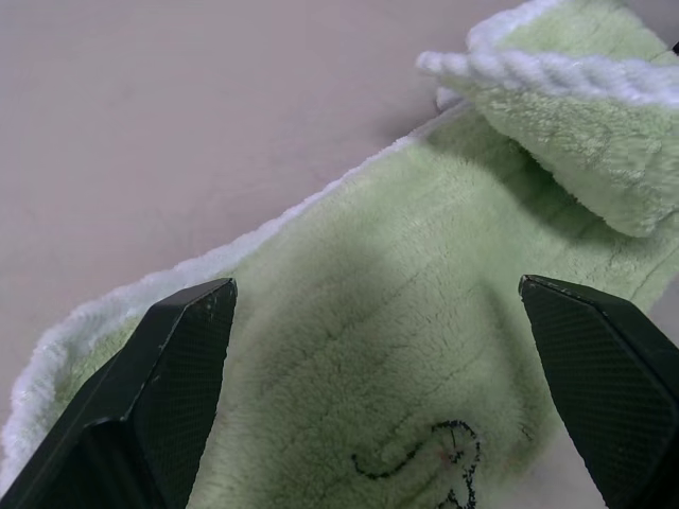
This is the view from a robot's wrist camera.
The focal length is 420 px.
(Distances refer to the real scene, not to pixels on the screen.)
Q1. Kindly provide the distance between the point at x=396, y=152 and the point at x=50, y=108.
A1. roughly 15.4 cm

Q2. Are the camera and the towel @ x=403, y=319 separated by more than 25 cm? It may not be in the frame, in which case answer 'n/a'.
A2. no

Q3. Camera distance of the point at x=158, y=115?
A3. roughly 18.5 cm

